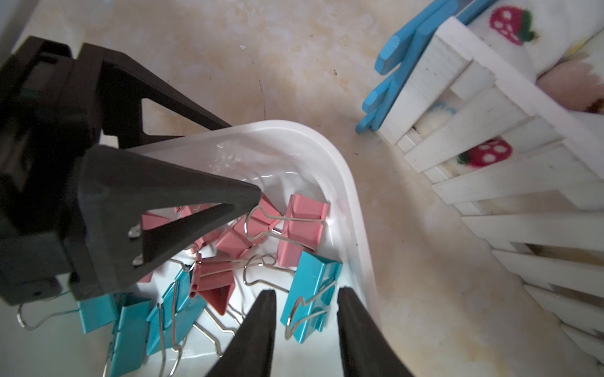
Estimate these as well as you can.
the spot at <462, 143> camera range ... 12.1 cm
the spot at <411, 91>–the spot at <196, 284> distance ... 17.4 cm
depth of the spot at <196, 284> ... 13.5 cm
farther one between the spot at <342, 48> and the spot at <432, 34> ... The spot at <342, 48>
